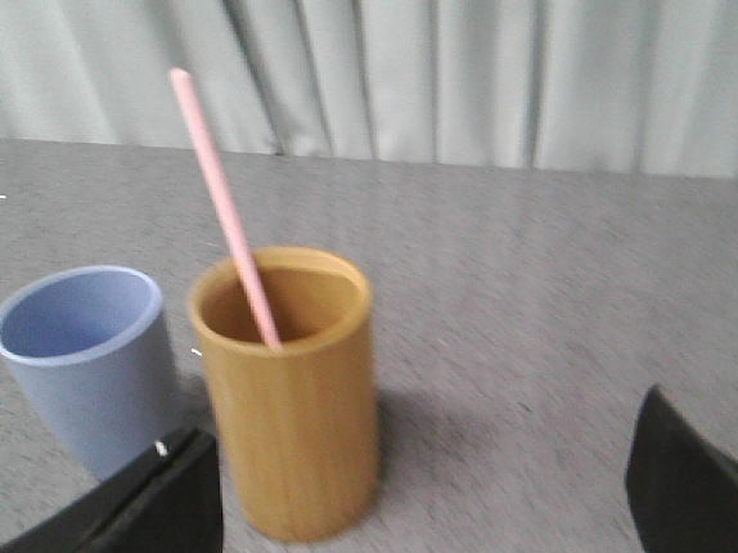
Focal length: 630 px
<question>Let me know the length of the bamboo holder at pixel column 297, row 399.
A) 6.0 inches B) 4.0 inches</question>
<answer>A</answer>
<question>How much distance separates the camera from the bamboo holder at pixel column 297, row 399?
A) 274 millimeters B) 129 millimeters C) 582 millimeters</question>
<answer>A</answer>
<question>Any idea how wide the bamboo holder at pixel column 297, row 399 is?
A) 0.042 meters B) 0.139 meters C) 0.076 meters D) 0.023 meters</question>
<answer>C</answer>
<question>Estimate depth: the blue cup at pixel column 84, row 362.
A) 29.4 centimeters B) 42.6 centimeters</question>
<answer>A</answer>
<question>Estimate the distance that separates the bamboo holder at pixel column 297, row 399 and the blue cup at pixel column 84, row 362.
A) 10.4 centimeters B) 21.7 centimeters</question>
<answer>A</answer>
